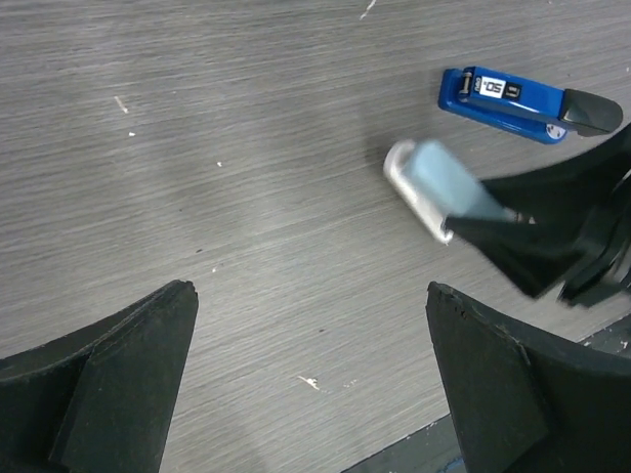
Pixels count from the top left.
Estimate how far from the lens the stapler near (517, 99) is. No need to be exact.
31 cm, roughly.
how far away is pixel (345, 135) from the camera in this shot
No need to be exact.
Pixel (345, 135) sits about 30 cm away.
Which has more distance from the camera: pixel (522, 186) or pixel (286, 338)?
Probably pixel (286, 338).
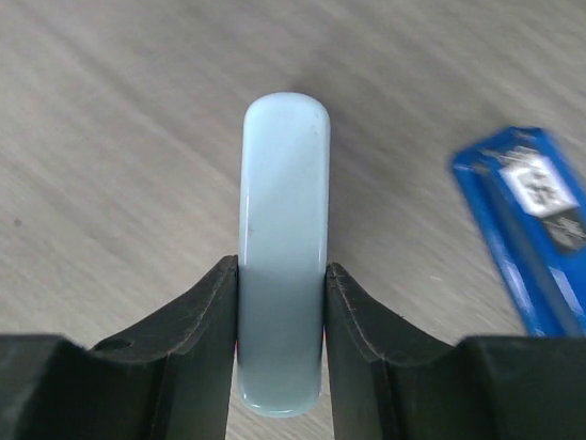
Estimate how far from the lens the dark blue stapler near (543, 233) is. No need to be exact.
14 cm, roughly.
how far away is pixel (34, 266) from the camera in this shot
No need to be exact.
Pixel (34, 266) sits about 21 cm away.
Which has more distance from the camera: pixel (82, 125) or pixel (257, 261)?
Probably pixel (82, 125).
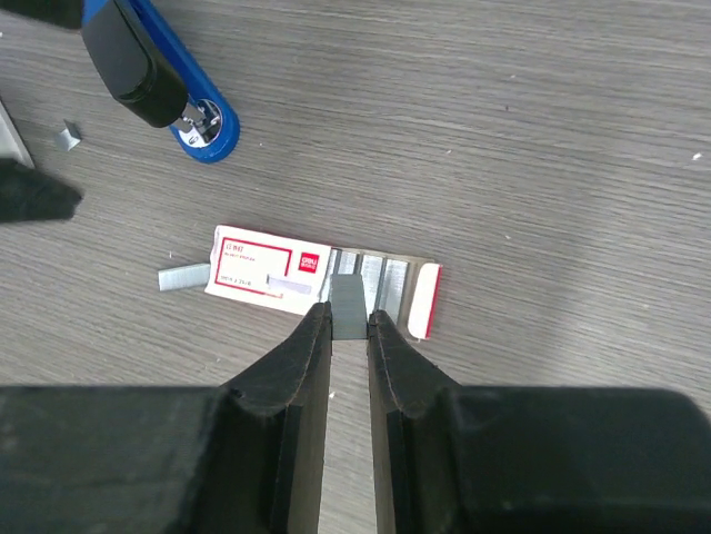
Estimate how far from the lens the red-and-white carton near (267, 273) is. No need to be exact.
23 cm, roughly.
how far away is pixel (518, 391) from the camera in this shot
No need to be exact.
Pixel (518, 391) sits about 3 cm away.
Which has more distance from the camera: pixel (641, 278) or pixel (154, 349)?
Probably pixel (154, 349).
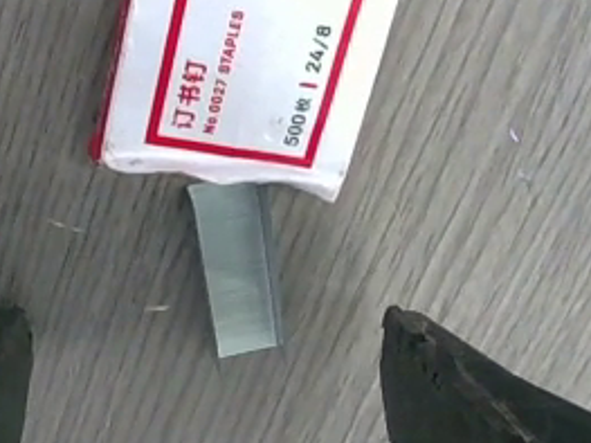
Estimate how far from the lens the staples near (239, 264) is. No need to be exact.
15 cm, roughly.
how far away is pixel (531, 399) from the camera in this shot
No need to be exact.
Pixel (531, 399) sits about 10 cm away.
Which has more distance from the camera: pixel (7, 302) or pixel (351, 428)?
Probably pixel (351, 428).
